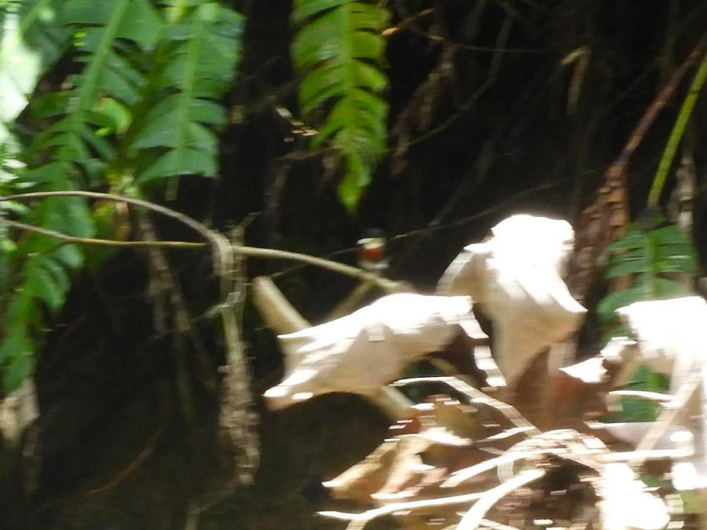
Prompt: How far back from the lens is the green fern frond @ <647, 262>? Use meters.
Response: 2.66 m.

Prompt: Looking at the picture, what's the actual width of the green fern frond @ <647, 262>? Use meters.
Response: 0.20 m.

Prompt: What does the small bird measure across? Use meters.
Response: 0.06 m.

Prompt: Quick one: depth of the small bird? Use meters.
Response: 2.42 m.

